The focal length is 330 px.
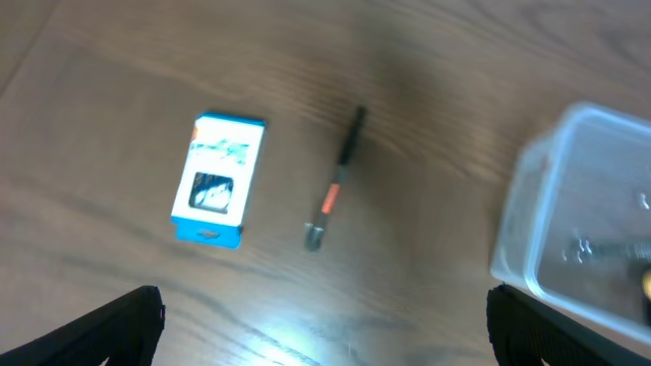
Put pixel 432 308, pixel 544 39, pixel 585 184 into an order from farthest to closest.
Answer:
pixel 544 39 → pixel 585 184 → pixel 432 308

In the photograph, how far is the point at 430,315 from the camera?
367 millimetres

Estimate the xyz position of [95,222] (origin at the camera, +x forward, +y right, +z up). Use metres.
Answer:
(0.389, -0.276, -0.046)

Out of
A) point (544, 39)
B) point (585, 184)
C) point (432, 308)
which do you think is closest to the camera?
point (432, 308)

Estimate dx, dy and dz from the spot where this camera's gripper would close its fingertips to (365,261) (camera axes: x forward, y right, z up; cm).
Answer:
(28.4, 4.5, -5.7)

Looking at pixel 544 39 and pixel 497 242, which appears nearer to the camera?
pixel 497 242

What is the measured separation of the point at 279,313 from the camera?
0.368m

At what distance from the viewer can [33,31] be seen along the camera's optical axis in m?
0.440

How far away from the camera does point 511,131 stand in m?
0.410

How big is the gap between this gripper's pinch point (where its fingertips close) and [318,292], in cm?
29.2

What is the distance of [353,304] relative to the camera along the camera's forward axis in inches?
14.56

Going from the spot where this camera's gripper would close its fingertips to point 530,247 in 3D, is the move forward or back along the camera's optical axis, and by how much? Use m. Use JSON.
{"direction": "forward", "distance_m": 0.195}

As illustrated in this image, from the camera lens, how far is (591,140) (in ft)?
1.336

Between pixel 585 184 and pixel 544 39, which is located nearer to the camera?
pixel 585 184

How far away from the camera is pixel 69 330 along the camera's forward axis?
0.219 feet

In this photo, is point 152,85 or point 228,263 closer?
point 228,263

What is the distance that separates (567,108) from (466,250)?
0.228 meters

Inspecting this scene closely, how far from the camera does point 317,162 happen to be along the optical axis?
40.3 centimetres

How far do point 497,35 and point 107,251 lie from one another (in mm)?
562

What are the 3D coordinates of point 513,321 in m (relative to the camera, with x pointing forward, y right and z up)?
(0.082, 0.047, -0.035)

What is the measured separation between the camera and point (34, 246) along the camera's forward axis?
15.09 inches

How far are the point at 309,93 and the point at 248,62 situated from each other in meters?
0.091

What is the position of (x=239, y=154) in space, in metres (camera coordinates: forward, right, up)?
(0.382, -0.101, 0.034)

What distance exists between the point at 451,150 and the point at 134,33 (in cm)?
44.3

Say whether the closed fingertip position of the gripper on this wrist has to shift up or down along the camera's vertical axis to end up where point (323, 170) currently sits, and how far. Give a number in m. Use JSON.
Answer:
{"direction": "up", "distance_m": 0.049}

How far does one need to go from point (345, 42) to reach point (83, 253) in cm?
41.3

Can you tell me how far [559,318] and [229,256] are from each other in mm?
354
